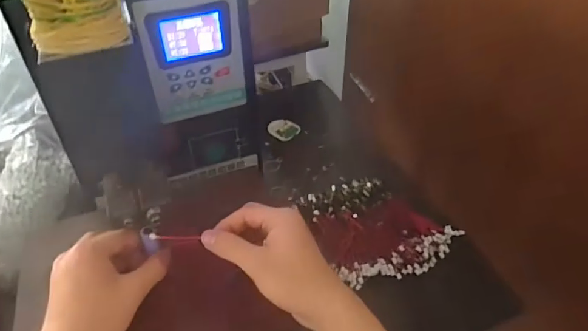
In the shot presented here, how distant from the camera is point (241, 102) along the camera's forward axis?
538 mm

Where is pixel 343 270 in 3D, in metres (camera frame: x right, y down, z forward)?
(0.063, 0.134, 0.575)

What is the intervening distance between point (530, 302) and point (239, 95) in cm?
71.6

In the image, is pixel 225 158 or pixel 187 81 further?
pixel 225 158

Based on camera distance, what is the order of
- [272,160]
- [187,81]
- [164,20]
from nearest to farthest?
[164,20] → [187,81] → [272,160]

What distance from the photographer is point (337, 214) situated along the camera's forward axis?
2.106 ft

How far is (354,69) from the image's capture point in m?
1.269

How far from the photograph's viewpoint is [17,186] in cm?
50.8

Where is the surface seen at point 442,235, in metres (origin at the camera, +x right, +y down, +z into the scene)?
(0.202, 0.095, 0.607)

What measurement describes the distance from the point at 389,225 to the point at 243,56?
0.312 metres

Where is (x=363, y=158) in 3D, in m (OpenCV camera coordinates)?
(0.145, -0.016, 0.918)

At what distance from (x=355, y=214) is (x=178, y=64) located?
0.329 meters

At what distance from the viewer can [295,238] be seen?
0.388 metres

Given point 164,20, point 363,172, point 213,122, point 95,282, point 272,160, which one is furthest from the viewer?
point 363,172

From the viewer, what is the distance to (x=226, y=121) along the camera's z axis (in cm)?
55.2

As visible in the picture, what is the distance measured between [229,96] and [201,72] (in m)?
0.049

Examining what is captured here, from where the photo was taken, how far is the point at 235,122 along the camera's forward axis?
55.7cm

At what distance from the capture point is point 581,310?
787 mm

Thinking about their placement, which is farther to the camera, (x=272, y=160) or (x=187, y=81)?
(x=272, y=160)

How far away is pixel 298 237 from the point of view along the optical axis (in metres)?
0.389

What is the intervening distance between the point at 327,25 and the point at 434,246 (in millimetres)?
1134

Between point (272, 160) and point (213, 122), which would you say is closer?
point (213, 122)

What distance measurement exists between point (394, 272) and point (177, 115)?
34.1cm
